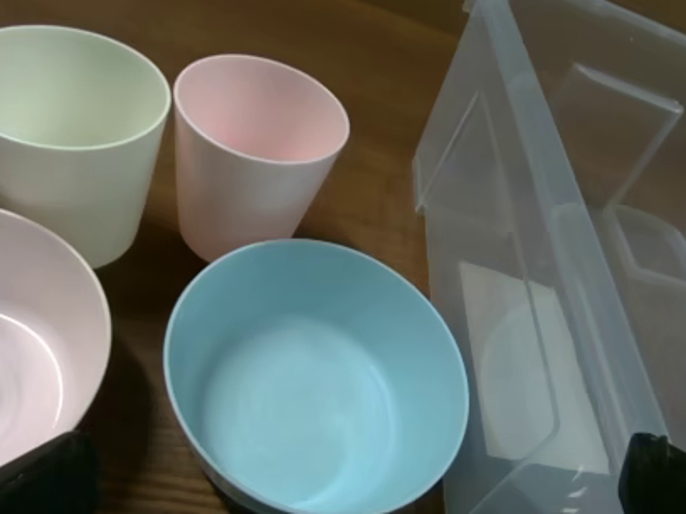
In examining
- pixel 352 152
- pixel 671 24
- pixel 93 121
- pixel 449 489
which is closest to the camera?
pixel 449 489

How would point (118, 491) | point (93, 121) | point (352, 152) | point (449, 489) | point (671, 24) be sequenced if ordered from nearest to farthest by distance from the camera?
point (118, 491) < point (449, 489) < point (93, 121) < point (352, 152) < point (671, 24)

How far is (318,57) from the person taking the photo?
0.46 meters

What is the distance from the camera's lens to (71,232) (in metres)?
0.23

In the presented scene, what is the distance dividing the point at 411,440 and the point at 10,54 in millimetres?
226

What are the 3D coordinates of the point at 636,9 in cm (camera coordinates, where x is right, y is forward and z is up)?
(31.4, 57.2, 26.5)

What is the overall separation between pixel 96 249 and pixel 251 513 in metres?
0.13

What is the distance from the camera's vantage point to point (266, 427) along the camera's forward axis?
23.0 cm

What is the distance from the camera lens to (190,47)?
403 mm

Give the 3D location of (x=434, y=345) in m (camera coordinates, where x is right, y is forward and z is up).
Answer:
(0.040, 0.235, -0.038)

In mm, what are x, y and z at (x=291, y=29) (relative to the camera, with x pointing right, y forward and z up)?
(-44, 472, 195)

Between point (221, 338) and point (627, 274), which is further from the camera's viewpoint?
point (627, 274)

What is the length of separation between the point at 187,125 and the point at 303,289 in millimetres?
89

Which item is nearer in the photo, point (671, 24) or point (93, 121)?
point (93, 121)

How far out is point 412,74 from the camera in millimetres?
490

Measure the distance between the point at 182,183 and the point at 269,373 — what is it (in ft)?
0.31

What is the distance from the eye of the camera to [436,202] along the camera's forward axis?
1.063 ft

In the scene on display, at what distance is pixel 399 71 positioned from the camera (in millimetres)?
486

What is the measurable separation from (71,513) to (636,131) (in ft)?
1.35

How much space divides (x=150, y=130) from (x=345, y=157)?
18.7 cm

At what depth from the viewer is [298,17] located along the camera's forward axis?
490mm

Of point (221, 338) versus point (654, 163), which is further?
point (654, 163)

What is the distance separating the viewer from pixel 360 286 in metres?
0.25
